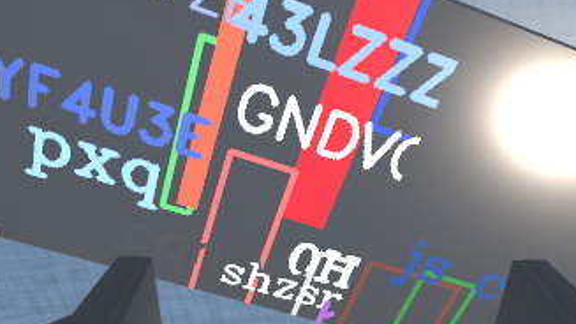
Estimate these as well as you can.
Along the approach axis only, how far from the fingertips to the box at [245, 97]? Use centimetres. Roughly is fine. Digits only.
5
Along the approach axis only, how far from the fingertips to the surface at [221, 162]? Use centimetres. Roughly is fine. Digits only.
5
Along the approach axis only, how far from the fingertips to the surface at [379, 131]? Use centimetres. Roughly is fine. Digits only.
5
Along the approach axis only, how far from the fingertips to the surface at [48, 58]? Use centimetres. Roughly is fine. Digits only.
5
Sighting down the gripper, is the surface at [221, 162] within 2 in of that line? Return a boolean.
True
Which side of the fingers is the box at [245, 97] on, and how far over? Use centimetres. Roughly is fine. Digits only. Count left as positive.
2
